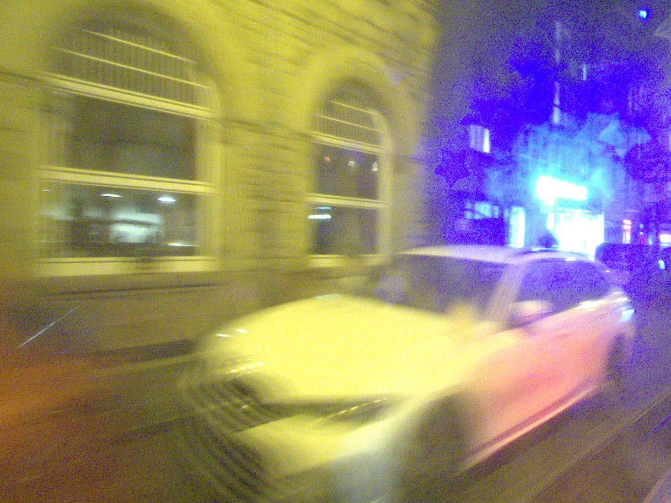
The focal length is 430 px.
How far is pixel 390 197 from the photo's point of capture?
7828mm

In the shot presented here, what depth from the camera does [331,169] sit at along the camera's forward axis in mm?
9706

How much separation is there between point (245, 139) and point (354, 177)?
3.61 m

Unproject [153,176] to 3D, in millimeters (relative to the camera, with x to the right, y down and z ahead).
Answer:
(-2206, -883, 5286)

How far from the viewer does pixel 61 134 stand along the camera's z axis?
483 centimetres

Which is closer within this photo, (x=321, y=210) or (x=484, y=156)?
(x=321, y=210)

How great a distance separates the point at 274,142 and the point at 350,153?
322 cm

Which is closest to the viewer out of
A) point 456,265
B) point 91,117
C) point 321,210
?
point 456,265

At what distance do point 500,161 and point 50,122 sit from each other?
17.9 m

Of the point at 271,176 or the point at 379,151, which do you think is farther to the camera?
the point at 379,151

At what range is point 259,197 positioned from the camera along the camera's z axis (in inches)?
229

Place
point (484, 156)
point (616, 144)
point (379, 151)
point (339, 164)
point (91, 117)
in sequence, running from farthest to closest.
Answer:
point (616, 144) > point (484, 156) > point (339, 164) > point (379, 151) > point (91, 117)

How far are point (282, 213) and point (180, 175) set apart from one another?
1.40m

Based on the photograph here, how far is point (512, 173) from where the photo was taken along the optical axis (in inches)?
754

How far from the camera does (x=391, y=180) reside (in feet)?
25.5

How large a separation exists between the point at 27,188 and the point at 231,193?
84.3 inches

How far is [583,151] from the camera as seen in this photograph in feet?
81.0

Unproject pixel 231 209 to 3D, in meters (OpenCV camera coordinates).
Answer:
(-1.34, -0.53, 5.61)

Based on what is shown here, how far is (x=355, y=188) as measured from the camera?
886cm

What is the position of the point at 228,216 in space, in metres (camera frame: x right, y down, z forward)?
(-1.38, -0.44, 5.62)

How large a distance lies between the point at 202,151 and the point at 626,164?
96.3 ft

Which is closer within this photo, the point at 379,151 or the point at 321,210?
the point at 379,151

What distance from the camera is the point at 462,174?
17.3 m
